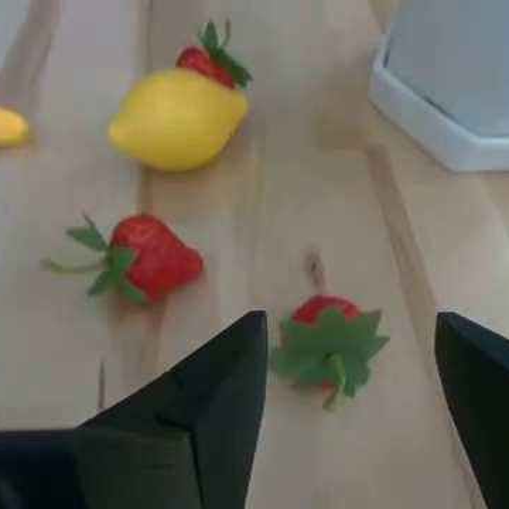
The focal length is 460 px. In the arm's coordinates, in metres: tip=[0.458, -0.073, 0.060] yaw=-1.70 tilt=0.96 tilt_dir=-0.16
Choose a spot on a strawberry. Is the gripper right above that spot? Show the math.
Strawberry: pixel (328, 340)
Where the gripper would land: (341, 402)
Offset right in the picture ≈ -0.006 m
Offset up in the picture ≈ 0.015 m
Picture right, in the arm's axes = (cos(yaw), sin(yaw)) = (cos(-1.70), sin(-1.70)) = (-0.129, -0.992)
Picture up, in the arm's axes = (-sin(yaw), cos(yaw)) = (0.992, -0.129)
Move = offset right * picture right + offset up * picture up = -0.006 * (-0.129, -0.992) + 0.015 * (0.992, -0.129) = (0.016, 0.004) m
Target = tip + move = (0.458, -0.073) + (0.016, 0.004) = (0.474, -0.069) m
Distance to move = sqrt(0.016^2 + 0.004^2) = 0.016 m
Lined up (within 0.02 m)? 0.016 < 0.02, so yes
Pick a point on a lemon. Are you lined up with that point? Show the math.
Lemon: pixel (177, 120)
Where the gripper would land: (341, 402)
Offset right in the picture ≈ -0.070 m
Offset up in the picture ≈ 0.109 m
Picture right, in the arm's axes = (cos(yaw), sin(yaw)) = (cos(-1.70), sin(-1.70)) = (-0.129, -0.992)
Picture up, in the arm's axes = (-sin(yaw), cos(yaw)) = (0.992, -0.129)
Move = offset right * picture right + offset up * picture up = -0.070 * (-0.129, -0.992) + 0.109 * (0.992, -0.129) = (0.117, 0.055) m
Target = tip + move = (0.458, -0.073) + (0.117, 0.055) = (0.575, -0.018) m
Distance to move = sqrt(0.117^2 + 0.055^2) = 0.129 m
Lined up (within 0.02 m)? 0.129 >= 0.02, so no
